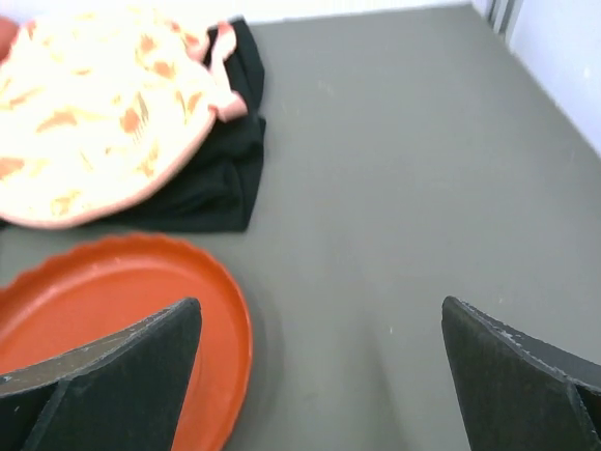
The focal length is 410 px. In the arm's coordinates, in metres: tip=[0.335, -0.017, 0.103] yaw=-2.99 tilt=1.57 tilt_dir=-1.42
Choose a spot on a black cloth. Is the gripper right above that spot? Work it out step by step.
Black cloth: at (210, 196)
Going straight down, the gripper lands at: (329, 397)
Offset right in the picture ≈ -0.081 m
Offset up in the picture ≈ 0.132 m
Picture right, in the arm's axes = (cos(yaw), sin(yaw)) = (cos(-2.99), sin(-2.99)) = (-0.989, -0.151)
Picture up, in the arm's axes = (-sin(yaw), cos(yaw)) = (0.151, -0.989)
Move = offset right · picture right + offset up · picture up = -0.081 · (-0.989, -0.151) + 0.132 · (0.151, -0.989) = (0.100, -0.118) m
Target = tip + move = (0.335, -0.017) + (0.100, -0.118) = (0.435, -0.135) m
Length of the move = √(0.100² + (-0.118)²) = 0.155 m
Lined up (within 0.02 m)? 0.155 ≥ 0.02, so no
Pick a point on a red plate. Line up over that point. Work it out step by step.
Red plate: at (88, 292)
Going straight down, the gripper lands at: (329, 397)
Offset right in the picture ≈ -0.155 m
Offset up in the picture ≈ 0.067 m
Picture right, in the arm's axes = (cos(yaw), sin(yaw)) = (cos(-2.99), sin(-2.99)) = (-0.989, -0.151)
Picture up, in the arm's axes = (-sin(yaw), cos(yaw)) = (0.151, -0.989)
Move = offset right · picture right + offset up · picture up = -0.155 · (-0.989, -0.151) + 0.067 · (0.151, -0.989) = (0.163, -0.043) m
Target = tip + move = (0.335, -0.017) + (0.163, -0.043) = (0.498, -0.060) m
Length of the move = √(0.163² + (-0.043)²) = 0.169 m
Lined up before the move (within 0.02 m)? 0.169 ≥ 0.02, so no
